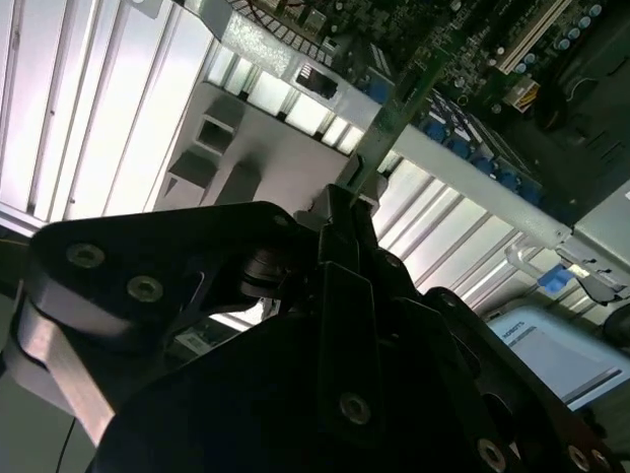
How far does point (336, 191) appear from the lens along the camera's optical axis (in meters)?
0.15

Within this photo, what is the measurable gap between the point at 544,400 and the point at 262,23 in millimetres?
185

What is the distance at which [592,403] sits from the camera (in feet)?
6.41

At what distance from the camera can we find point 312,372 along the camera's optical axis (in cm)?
7.1

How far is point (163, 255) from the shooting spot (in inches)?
3.18

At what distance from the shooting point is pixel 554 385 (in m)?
0.54

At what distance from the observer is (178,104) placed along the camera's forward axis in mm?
380

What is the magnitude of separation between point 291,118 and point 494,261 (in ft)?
0.93

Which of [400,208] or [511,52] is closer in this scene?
[511,52]

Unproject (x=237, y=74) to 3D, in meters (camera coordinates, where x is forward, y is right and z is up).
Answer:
(0.361, -0.070, 0.146)

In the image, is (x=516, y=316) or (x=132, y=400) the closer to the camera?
(x=132, y=400)

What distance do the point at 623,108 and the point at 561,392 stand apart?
45.2cm

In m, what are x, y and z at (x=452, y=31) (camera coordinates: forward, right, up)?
(0.312, 0.108, 0.161)

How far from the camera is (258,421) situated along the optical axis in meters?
0.06

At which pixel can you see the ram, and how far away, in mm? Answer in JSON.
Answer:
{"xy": [401, 104], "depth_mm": 151}

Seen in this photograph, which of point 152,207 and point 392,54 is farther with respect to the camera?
point 152,207

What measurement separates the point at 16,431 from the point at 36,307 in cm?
189.9

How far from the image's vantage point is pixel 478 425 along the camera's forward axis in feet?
0.23
